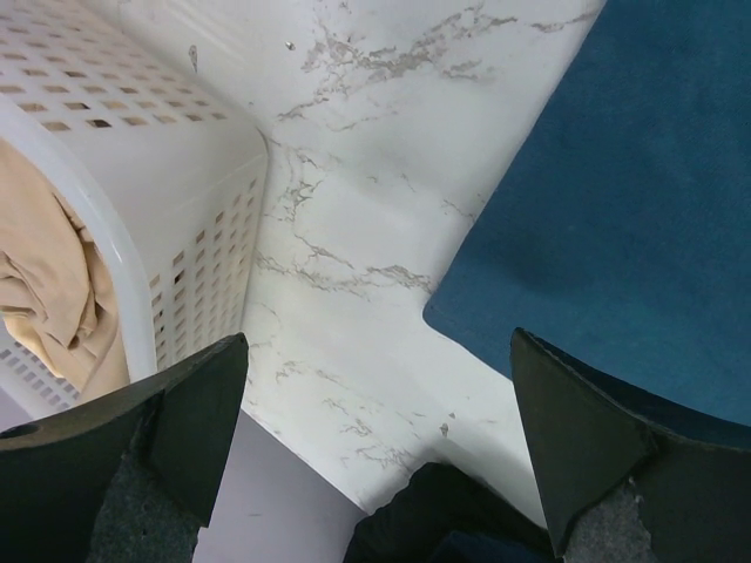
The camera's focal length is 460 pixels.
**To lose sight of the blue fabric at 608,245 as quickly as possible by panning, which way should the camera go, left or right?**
left

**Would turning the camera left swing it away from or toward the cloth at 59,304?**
toward

